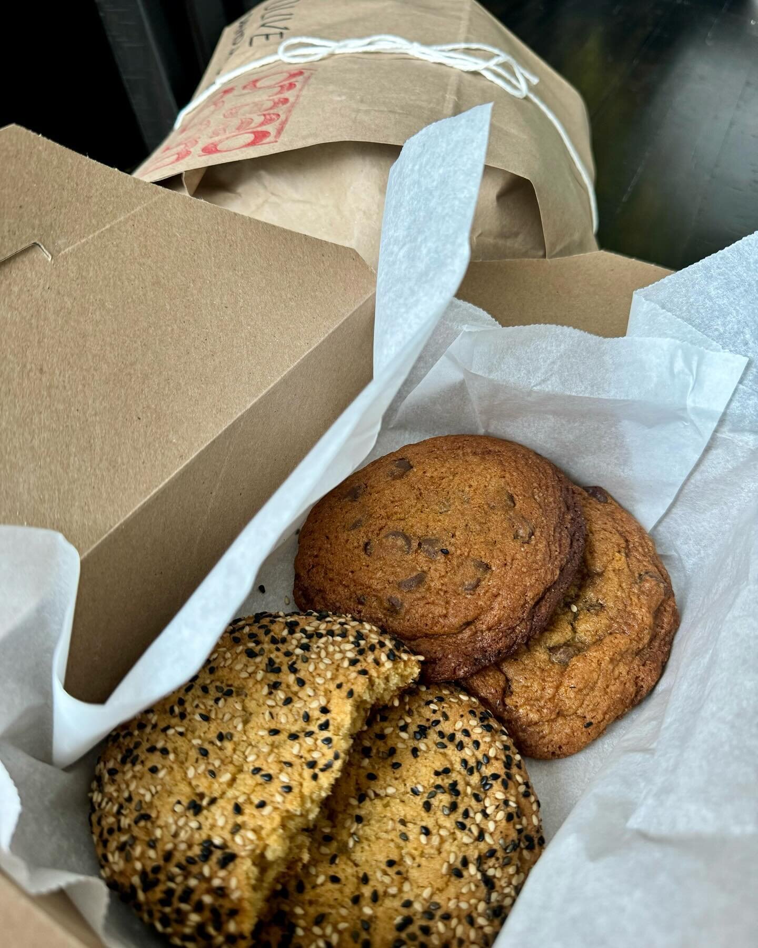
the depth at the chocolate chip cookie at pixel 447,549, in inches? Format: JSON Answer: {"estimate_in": 13.4}
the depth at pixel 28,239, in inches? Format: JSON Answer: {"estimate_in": 12.4}
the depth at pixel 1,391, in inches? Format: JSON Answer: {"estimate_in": 11.8}
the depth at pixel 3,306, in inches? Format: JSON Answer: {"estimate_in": 12.1}
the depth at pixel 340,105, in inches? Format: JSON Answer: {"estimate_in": 15.3}
